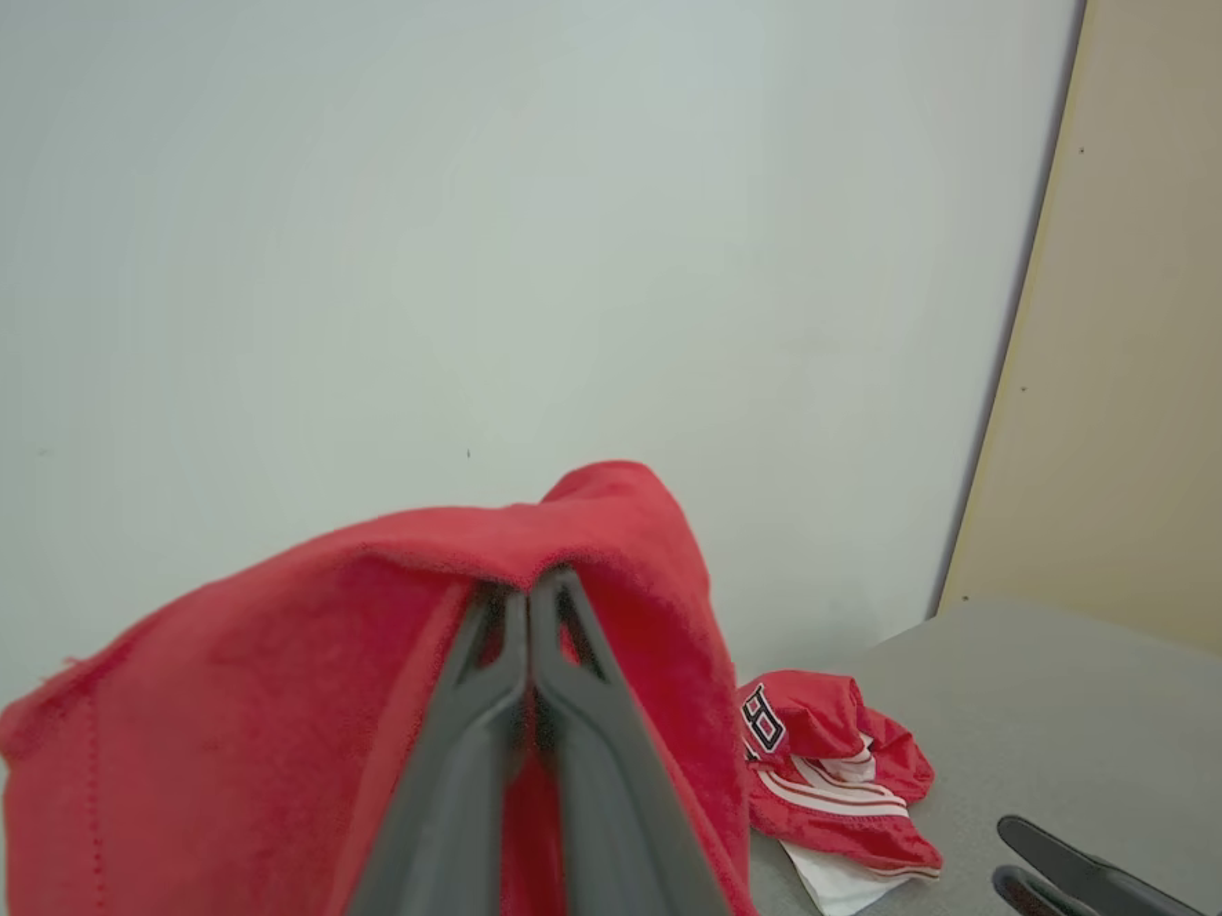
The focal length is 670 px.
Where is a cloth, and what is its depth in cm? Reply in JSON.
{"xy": [837, 770], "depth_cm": 55.8}
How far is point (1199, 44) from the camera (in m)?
1.113
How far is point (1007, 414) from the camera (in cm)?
147.6
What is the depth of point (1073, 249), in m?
1.336
